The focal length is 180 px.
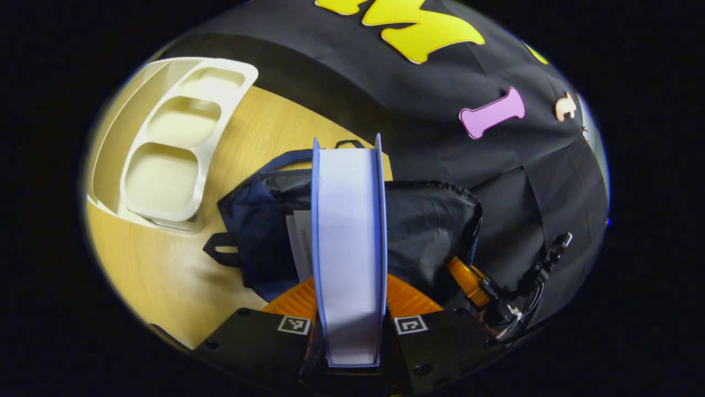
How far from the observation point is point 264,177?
25.8 centimetres

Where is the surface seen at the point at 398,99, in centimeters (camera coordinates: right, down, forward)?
(13.0, -32.0, 39.9)

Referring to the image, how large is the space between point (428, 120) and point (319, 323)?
0.598m

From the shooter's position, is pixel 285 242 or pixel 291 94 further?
pixel 291 94

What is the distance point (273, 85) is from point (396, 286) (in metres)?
0.541

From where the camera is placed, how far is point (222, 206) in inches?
8.43

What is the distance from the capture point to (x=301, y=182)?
0.289 metres

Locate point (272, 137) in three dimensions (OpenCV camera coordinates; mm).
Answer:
(-187, -170, 356)

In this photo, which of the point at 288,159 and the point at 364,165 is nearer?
the point at 364,165

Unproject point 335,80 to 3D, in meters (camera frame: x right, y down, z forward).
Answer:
(-0.043, -0.350, 0.349)

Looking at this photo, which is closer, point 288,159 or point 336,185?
point 336,185

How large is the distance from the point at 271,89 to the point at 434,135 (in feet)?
1.817

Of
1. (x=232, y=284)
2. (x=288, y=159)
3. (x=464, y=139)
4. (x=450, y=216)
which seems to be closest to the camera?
(x=232, y=284)

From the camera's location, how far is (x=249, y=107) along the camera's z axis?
31.4cm

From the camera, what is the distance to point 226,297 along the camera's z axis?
0.559 ft

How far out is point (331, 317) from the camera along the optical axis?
89 mm

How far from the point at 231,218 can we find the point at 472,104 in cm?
66.8

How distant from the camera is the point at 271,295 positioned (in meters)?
0.213

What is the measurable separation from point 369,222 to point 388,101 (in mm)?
463

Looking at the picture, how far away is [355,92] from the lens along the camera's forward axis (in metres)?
0.392

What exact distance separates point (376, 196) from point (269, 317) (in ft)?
0.325

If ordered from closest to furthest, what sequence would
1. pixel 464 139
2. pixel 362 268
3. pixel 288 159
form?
pixel 362 268 → pixel 288 159 → pixel 464 139

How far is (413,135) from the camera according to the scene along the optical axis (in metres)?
0.560
